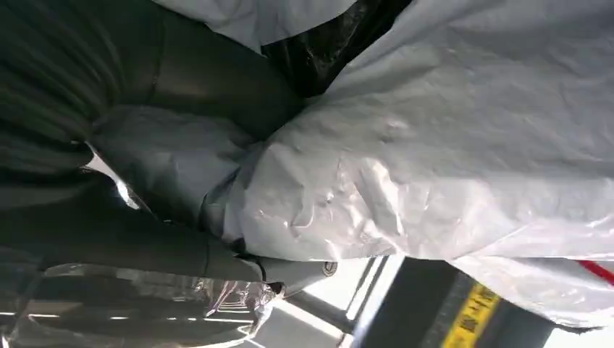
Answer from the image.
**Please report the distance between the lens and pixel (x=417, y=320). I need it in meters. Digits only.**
0.30

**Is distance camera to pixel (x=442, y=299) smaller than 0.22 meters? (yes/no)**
no

